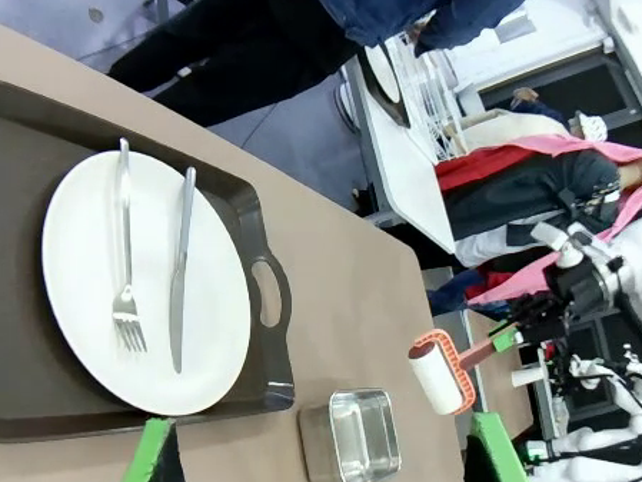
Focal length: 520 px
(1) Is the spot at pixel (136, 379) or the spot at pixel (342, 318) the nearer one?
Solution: spot at pixel (136, 379)
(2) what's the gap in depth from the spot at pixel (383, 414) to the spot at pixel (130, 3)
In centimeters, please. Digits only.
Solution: 113.0
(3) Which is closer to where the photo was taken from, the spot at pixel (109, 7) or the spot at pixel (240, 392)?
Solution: spot at pixel (240, 392)
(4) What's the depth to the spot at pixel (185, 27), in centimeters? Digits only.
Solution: 125.8
